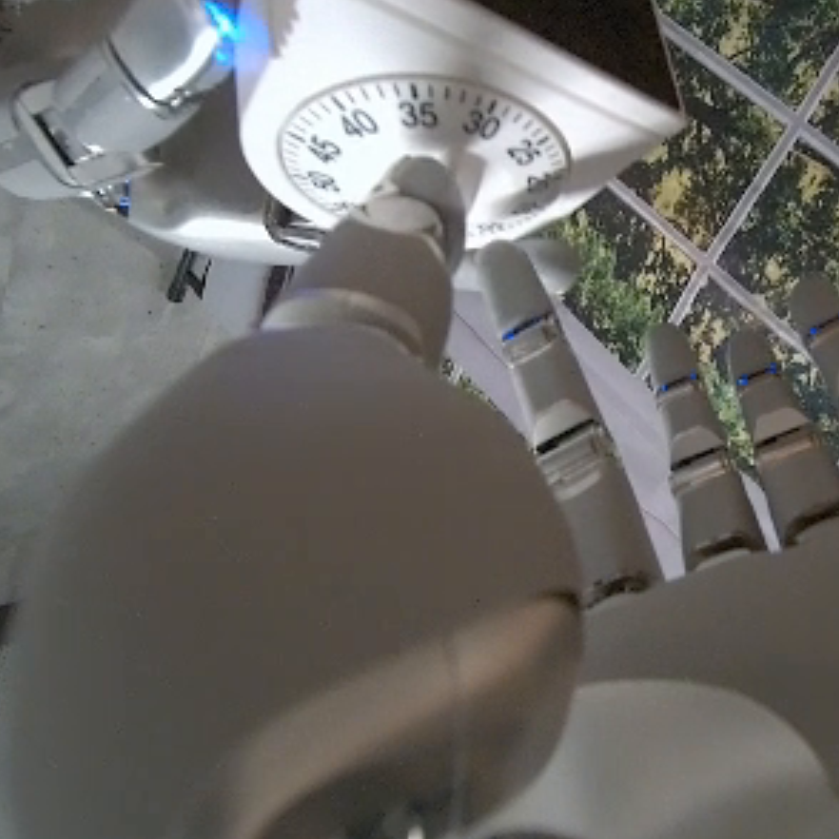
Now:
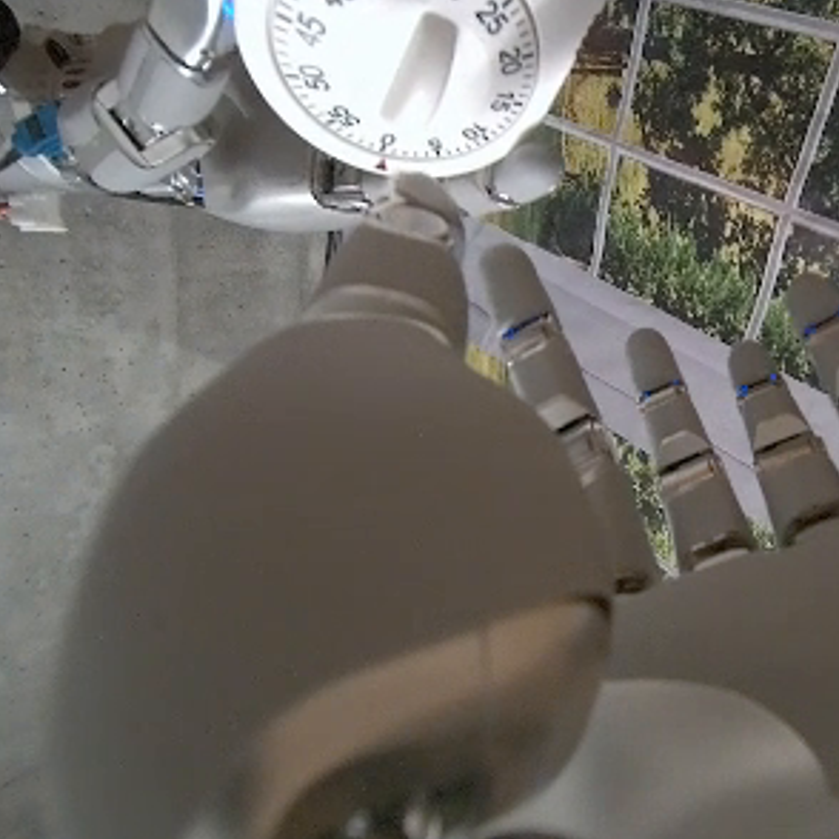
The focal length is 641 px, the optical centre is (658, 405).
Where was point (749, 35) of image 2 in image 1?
[710, 86]
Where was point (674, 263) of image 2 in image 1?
[592, 271]
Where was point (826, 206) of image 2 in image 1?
[741, 273]
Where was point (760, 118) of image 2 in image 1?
[703, 168]
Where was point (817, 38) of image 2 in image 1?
[770, 116]
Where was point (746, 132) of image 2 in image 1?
[686, 176]
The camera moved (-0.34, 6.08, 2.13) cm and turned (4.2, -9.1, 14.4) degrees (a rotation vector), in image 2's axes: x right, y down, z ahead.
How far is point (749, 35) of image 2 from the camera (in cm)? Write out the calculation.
Same point in image 1: (710, 86)
Lens distortion: small, but non-square pixels can throw off triangulation
Estimated depth ≈ 55.3 cm
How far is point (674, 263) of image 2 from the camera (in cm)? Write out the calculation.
Same point in image 1: (592, 271)
Lens distortion: small, but non-square pixels can throw off triangulation
Estimated depth ≈ 64.7 cm
